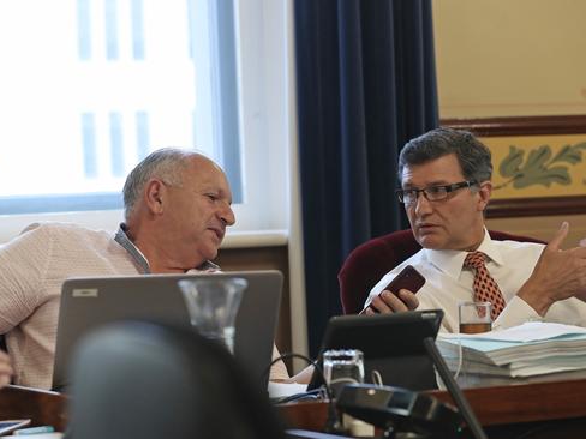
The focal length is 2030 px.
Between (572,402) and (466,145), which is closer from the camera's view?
(572,402)

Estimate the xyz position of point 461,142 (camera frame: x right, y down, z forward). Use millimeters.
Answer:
(441, -203, 5308)

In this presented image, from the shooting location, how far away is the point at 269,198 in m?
6.63

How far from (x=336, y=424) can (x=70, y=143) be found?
375 cm

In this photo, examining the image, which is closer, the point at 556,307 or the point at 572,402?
the point at 572,402

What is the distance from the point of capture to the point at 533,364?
3627mm

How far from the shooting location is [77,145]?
636 cm

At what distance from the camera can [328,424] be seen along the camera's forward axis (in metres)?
2.74

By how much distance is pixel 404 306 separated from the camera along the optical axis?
4.39 metres

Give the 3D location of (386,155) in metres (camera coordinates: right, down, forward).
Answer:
(0.29, -0.20, 6.33)

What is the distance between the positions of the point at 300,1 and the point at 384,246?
111cm

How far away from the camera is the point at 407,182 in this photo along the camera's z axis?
525cm

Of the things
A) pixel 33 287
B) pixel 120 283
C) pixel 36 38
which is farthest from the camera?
pixel 36 38

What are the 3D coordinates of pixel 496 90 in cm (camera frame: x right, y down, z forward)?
(69, -44, 685)

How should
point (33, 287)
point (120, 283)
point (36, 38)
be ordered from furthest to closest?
point (36, 38) → point (33, 287) → point (120, 283)

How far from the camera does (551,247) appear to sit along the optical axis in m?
4.93

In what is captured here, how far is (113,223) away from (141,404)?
16.2 feet

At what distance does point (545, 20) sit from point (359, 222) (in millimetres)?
1252

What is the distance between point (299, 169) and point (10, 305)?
6.10ft

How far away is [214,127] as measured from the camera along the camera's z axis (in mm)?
6612

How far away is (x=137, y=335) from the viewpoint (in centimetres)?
140

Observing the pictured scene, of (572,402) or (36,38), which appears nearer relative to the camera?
(572,402)

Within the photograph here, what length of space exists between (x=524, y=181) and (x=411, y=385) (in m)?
3.51
